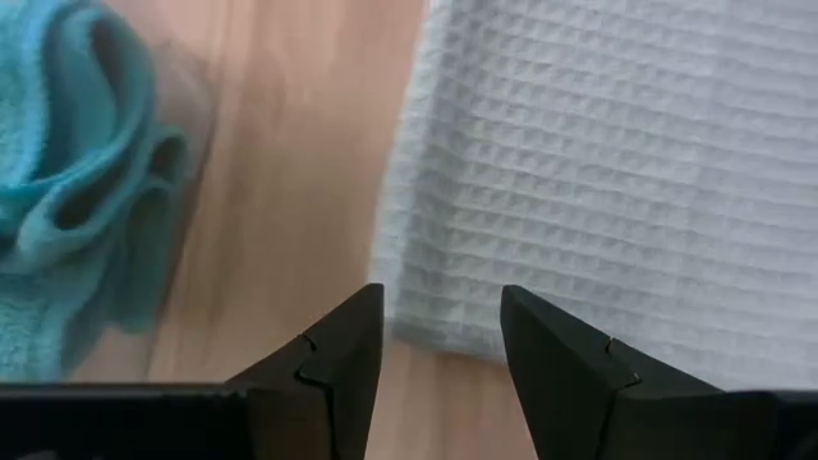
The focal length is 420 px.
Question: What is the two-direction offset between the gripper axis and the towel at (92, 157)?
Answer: Left 9.0 centimeters, up 3.8 centimeters.

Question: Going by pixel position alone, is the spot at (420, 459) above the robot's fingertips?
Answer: No.

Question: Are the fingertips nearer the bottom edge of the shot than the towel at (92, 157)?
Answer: Yes.

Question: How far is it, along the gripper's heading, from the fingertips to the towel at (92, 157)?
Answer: 0.5 centimeters.

